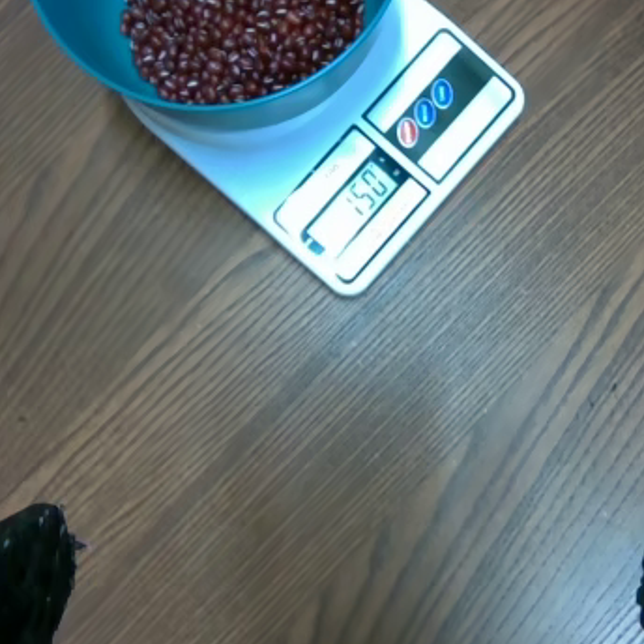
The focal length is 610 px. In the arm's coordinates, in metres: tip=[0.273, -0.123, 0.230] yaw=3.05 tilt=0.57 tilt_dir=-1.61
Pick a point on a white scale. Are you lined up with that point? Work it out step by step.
White scale: at (339, 176)
Spot straight below the gripper: (384, 439)
Gap right in the picture ≈ -0.024 m
Gap up in the picture ≈ 0.138 m
Picture right, in the arm's axes = (cos(yaw), sin(yaw)) = (cos(3.05), sin(3.05)) = (-0.996, 0.091)
Picture up, in the arm's axes = (-sin(yaw), cos(yaw)) = (-0.091, -0.996)
Move = gap right · picture right + gap up · picture up = -0.024 · (-0.996, 0.091) + 0.138 · (-0.091, -0.996) = (0.011, -0.140) m
New position = tip + move = (0.273, -0.123) + (0.011, -0.140) = (0.284, -0.263) m
Distance to move = √(0.011² + (-0.140)²) = 0.140 m
Lined up (within 0.02 m)? 0.140 ≥ 0.02, so no
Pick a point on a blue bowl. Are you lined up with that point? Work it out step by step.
Blue bowl: at (94, 36)
Spot straight below the gripper: (384, 439)
Gap right in the picture ≈ -0.135 m
Gap up in the picture ≈ 0.188 m
Picture right, in the arm's axes = (cos(yaw), sin(yaw)) = (cos(3.05), sin(3.05)) = (-0.996, 0.091)
Picture up, in the arm's axes = (-sin(yaw), cos(yaw)) = (-0.091, -0.996)
Move = gap right · picture right + gap up · picture up = -0.135 · (-0.996, 0.091) + 0.188 · (-0.091, -0.996) = (0.117, -0.200) m
New position = tip + move = (0.273, -0.123) + (0.117, -0.200) = (0.390, -0.323) m
Distance to move = √(0.117² + (-0.200)²) = 0.232 m
Lined up (within 0.02 m)? 0.232 ≥ 0.02, so no
